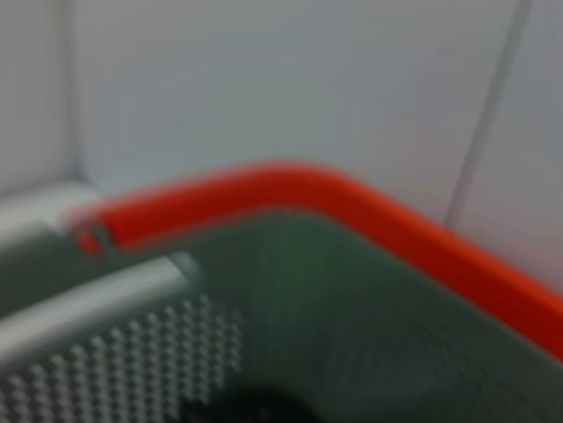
Of the surface at (87, 202) and the surface at (122, 222), the camera is closer to the surface at (122, 222).
Of the surface at (538, 168) and the surface at (8, 203), the camera is closer to the surface at (538, 168).
Of the surface at (540, 120) and the surface at (363, 140), the camera is closer to the surface at (540, 120).
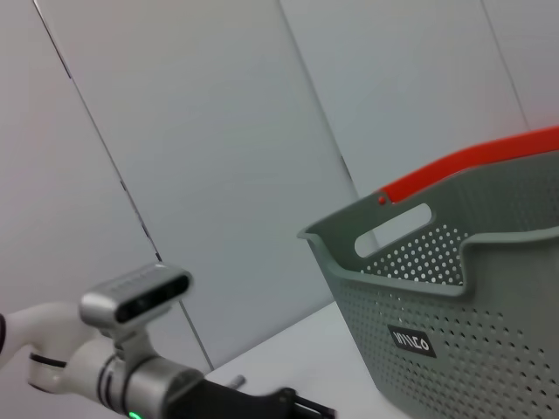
Of the surface at (377, 261) and the surface at (121, 30), the camera is closer to the surface at (377, 261).
Of the surface at (49, 342) and the surface at (268, 209), the camera is closer to the surface at (49, 342).
Of the surface at (429, 67) and the surface at (196, 24), the camera is closer to the surface at (429, 67).
